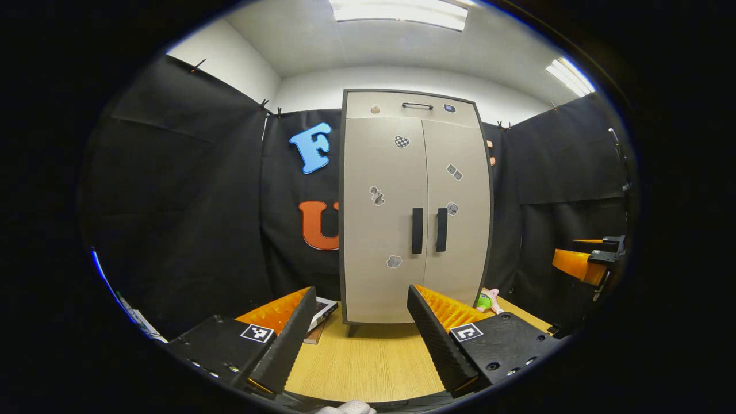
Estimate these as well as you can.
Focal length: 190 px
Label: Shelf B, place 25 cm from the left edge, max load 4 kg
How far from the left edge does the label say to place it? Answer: The label says to place it 25 cm from the left edge.
Depth comparison between point column 426, row 299 and the beige shoe cabinet located at column 414, row 207: which is farther? Answer: beige shoe cabinet located at column 414, row 207
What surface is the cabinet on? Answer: A light wooden surface
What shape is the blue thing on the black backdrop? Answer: The letter F
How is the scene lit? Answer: Brightly, by ceiling lights
